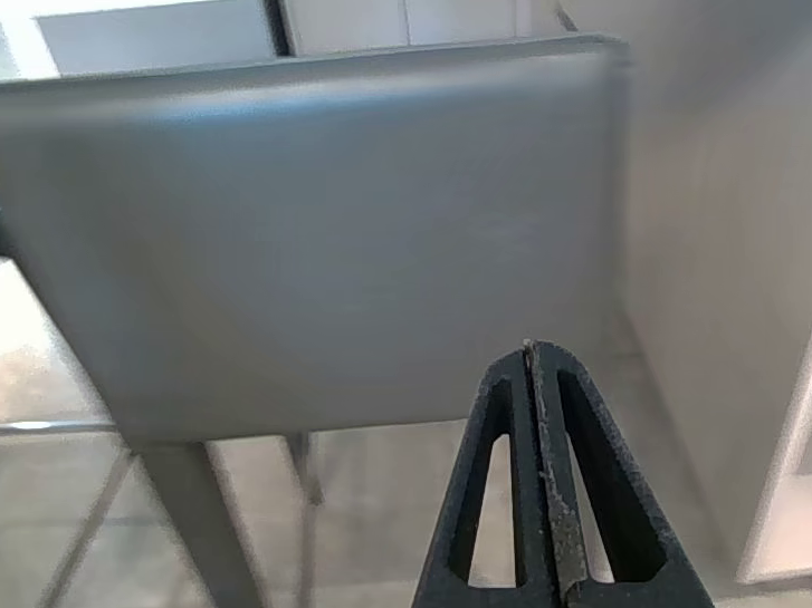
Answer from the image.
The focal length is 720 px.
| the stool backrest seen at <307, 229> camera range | 41.8 cm |
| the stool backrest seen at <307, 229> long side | 35.8 cm |
